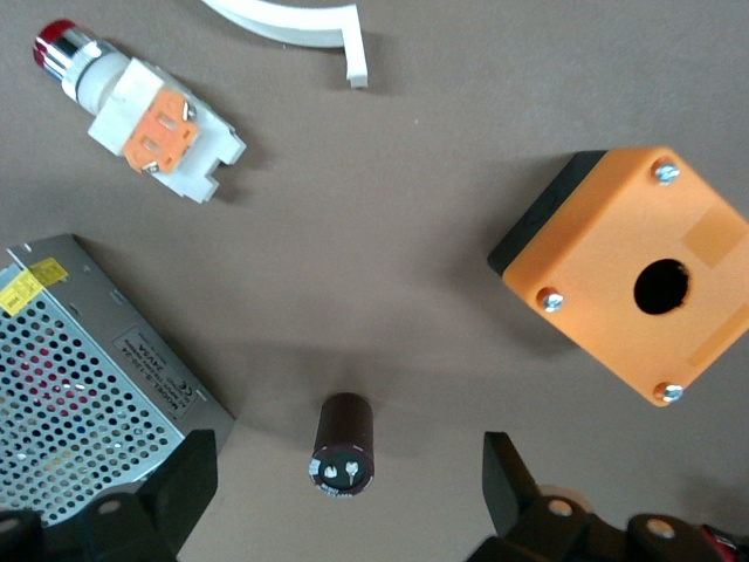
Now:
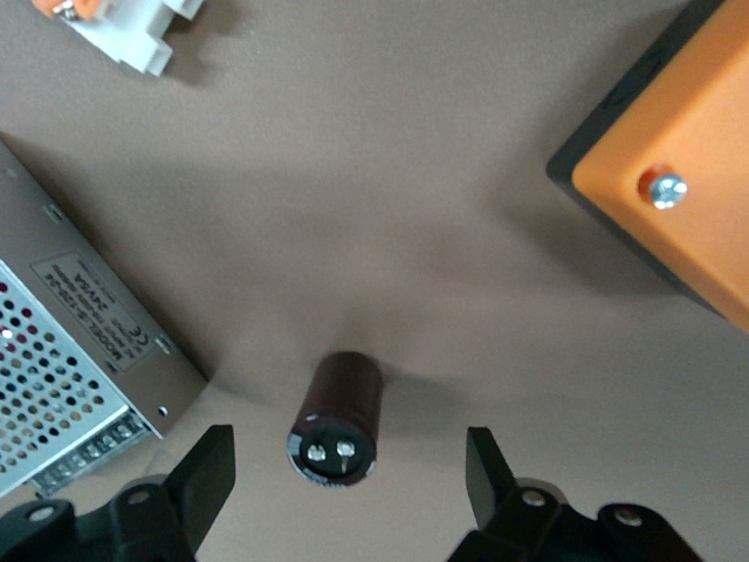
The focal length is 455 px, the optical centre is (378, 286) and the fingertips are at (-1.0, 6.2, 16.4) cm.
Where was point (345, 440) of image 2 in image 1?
[351, 461]
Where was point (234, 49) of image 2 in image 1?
[261, 178]
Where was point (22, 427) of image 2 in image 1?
[101, 465]
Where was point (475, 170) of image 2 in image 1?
[436, 261]
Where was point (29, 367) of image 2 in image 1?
[110, 418]
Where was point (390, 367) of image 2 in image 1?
[377, 402]
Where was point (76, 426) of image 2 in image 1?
[144, 462]
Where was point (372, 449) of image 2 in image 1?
[371, 466]
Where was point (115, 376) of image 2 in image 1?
[176, 422]
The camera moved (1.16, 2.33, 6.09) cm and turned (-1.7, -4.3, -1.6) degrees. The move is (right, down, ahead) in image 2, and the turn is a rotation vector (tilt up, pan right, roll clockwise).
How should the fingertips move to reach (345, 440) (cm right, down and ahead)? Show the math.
Match in image 1: (351, 461)
Lens distortion: small
Without the rotation = (351, 461) rotated by (1.7, 4.3, 1.6) degrees = (381, 445)
Parallax in x = 381 - 345 = 36 px
Pixels from centre = 381 - 378 = 3 px
Depth = (focal length * move right - pixels from centre * move ahead) / parallax = (455 * 1.16 - 3 * 6.09) / 36 = (527.8 - 18.27) / 36 = 509.53 / 36 = 14.2 cm
Right of the camera = (x - centre x) * depth / focal length = (345 - 378) * 14.2 / 455 = -1.0 cm
Down from the camera = (y - centre y) * depth / focal length = (440 - 286) * 14.2 / 455 = 4.8 cm
From the fingertips = (right, down, depth) - fingertips = (-1.0, 4.8, 14.2) - (-1.0, 6.2, 16.4) = (0.0, -1.4, -2.2) cm
Between the fingers? maybe
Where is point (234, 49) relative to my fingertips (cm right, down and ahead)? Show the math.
Match in image 1: (261, 178)
Lens distortion: small
Without the rotation = (261, 178) rotated by (1.7, 4.3, 1.6) degrees = (299, 163)
Parallax in y = 163 - 49 = 114 px
Pixels from centre = 163 - 286 = -123 px
Depth = (focal length * move down - pixels from centre * move ahead) / parallax = (455 * 2.33 - (-123) * 6.09) / 114 = (1060.15 - (-749.07)) / 114 = 1809.22 / 114 = 15.9 cm
Right of the camera = (x - centre x) * depth / focal length = (234 - 378) * 15.9 / 455 = -5.0 cm
Down from the camera = (y - centre y) * depth / focal length = (49 - 286) * 15.9 / 455 = -8.3 cm
From the fingertips = (right, down, depth) - fingertips = (-5.0, -8.3, 15.9) - (-1.0, 6.2, 16.4) = (-4.0, -14.5, -0.5) cm
Between the fingers? no
